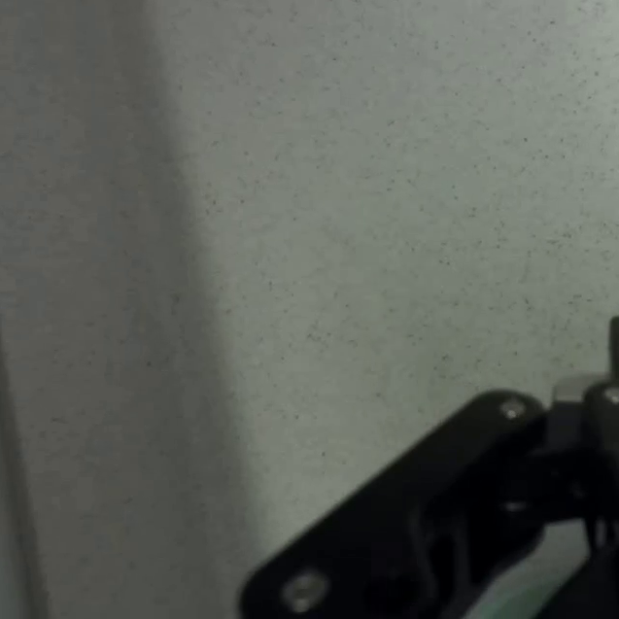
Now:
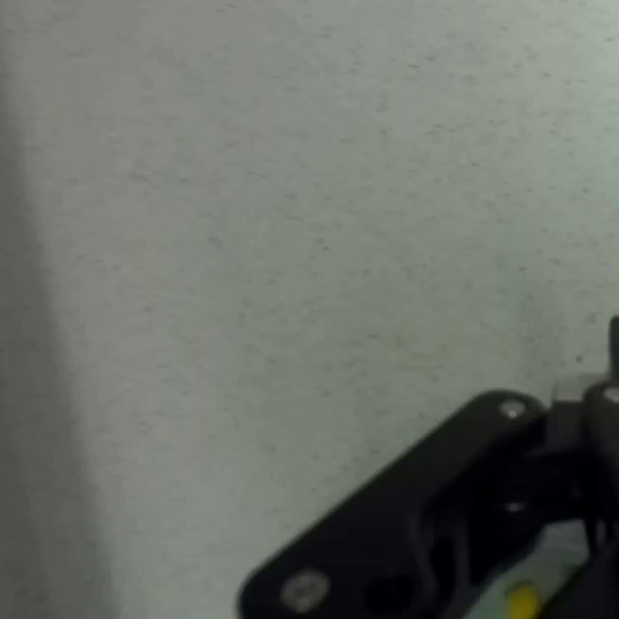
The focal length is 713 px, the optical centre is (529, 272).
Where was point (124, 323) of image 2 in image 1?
[304, 466]
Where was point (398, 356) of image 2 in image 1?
hidden
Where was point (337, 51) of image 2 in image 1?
[485, 230]
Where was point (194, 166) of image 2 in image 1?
[362, 329]
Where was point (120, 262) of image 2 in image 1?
[300, 413]
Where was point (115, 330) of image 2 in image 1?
[296, 473]
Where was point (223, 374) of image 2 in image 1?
hidden
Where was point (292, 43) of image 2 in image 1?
[445, 222]
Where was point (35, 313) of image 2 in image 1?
[230, 454]
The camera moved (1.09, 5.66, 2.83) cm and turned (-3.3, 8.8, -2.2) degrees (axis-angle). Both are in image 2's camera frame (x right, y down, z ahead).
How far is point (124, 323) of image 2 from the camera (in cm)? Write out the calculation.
In image 1: (304, 466)
Lens distortion: small
Without the rotation = (304, 466) rotated by (3.3, -8.8, 2.2) degrees = (174, 422)
Shift in y = 422 − 323 = 99 px
Pixels from centre = 422 − 272 = 150 px
Depth = (focal length × move down − pixels from centre × move ahead) ÷ shift = (713 × 5.66 − 150 × 2.83) ÷ 99 = (4035.58 − 424.5) ÷ 99 = 3611.08 ÷ 99 = 36.5 cm
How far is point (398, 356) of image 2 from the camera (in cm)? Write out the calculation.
In image 1: hidden, so can't triangulate
Depth ≈ 32.5 cm
